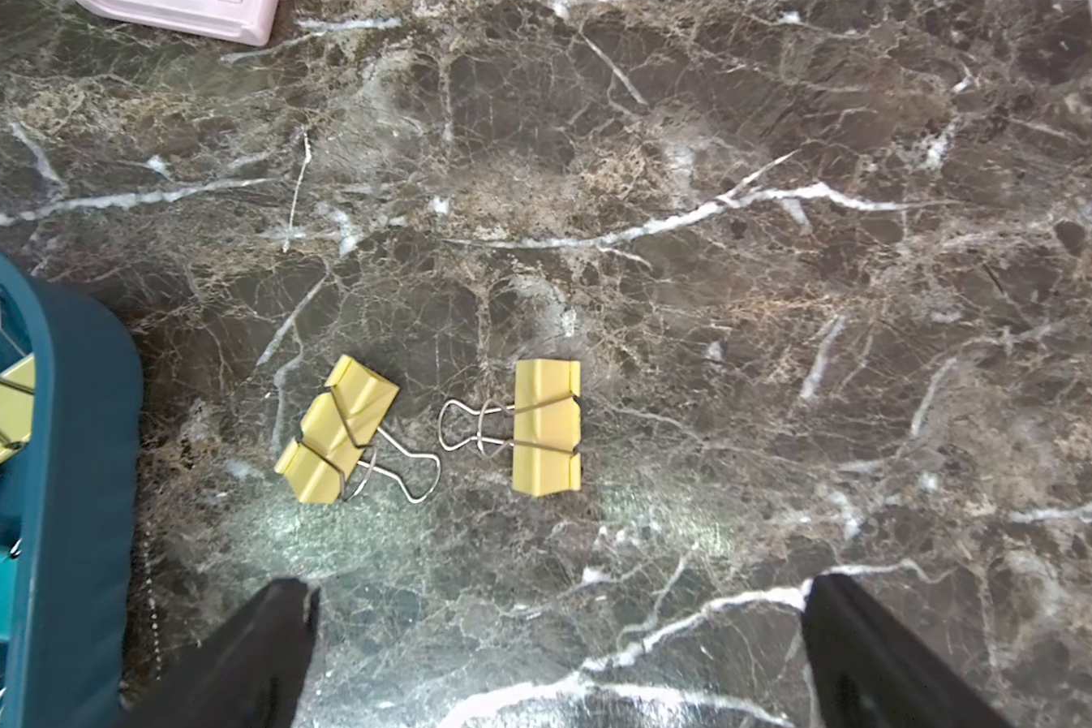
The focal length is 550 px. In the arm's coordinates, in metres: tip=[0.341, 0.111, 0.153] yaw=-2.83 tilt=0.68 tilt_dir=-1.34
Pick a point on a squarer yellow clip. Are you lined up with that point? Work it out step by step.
Squarer yellow clip: at (547, 426)
Going straight down, the gripper lands at: (534, 503)
Gap right in the image ≈ 0.004 m
Gap up in the image ≈ 0.029 m
Image right, in the arm's axes = (cos(yaw), sin(yaw)) = (cos(-2.83), sin(-2.83)) = (-0.952, -0.307)
Image up, in the arm's axes = (-sin(yaw), cos(yaw)) = (0.307, -0.952)
Move = gap right * image right + gap up * image up = 0.004 * (-0.952, -0.307) + 0.029 * (0.307, -0.952) = (0.005, -0.029) m
Target = tip + move = (0.341, 0.111) + (0.005, -0.029) = (0.346, 0.082) m
Distance to move = sqrt(0.005^2 + (-0.029)^2) = 0.029 m
Lined up (within 0.02 m)? 0.029 >= 0.02, so no
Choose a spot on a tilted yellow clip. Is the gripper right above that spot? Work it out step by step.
Tilted yellow clip: at (337, 431)
Going straight down, the gripper lands at: (534, 503)
Gap right in the image ≈ -0.077 m
Gap up in the image ≈ 0.027 m
Image right, in the arm's axes = (cos(yaw), sin(yaw)) = (cos(-2.83), sin(-2.83)) = (-0.952, -0.307)
Image up, in the arm's axes = (-sin(yaw), cos(yaw)) = (0.307, -0.952)
Move = gap right * image right + gap up * image up = -0.077 * (-0.952, -0.307) + 0.027 * (0.307, -0.952) = (0.082, -0.002) m
Target = tip + move = (0.341, 0.111) + (0.082, -0.002) = (0.423, 0.109) m
Distance to move = sqrt(0.082^2 + (-0.002)^2) = 0.082 m
Lined up (within 0.02 m)? 0.082 >= 0.02, so no
